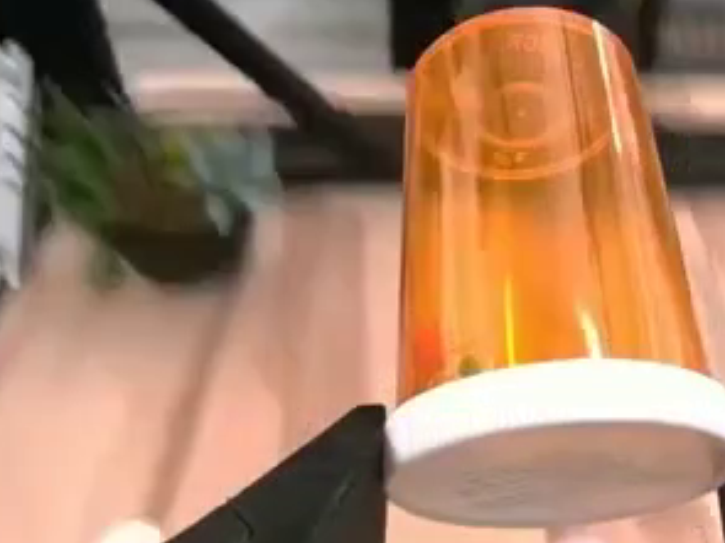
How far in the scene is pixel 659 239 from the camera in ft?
0.330

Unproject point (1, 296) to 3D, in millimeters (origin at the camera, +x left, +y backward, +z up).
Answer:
(225, -535, -16)

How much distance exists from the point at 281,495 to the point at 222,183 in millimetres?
405

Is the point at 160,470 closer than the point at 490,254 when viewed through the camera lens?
No

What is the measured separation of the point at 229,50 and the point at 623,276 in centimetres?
50.3

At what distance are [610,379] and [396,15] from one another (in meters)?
0.897

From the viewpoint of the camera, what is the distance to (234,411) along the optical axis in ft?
1.448

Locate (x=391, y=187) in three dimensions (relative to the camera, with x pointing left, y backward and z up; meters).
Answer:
(-0.024, -0.605, 0.062)

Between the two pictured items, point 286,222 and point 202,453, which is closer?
point 202,453

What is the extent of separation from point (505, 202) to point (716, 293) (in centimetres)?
43.9

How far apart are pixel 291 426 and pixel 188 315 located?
0.116 metres

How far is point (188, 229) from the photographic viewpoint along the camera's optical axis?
0.478 m

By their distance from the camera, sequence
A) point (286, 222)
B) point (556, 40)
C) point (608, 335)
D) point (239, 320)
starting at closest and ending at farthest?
point (608, 335)
point (556, 40)
point (239, 320)
point (286, 222)

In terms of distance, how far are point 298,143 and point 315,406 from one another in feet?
0.824

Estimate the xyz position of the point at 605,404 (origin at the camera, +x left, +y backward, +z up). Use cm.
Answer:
(-2.5, -8.0, -1.4)

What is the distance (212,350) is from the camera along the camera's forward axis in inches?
18.95

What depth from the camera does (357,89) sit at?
0.715m

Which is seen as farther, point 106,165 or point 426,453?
point 106,165

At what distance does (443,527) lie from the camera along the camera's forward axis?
0.372 meters

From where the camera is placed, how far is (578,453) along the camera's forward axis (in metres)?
0.086

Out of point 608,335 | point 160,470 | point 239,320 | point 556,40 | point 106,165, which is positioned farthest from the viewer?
point 239,320

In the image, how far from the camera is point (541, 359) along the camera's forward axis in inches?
3.34

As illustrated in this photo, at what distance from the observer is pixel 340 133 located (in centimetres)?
58.7
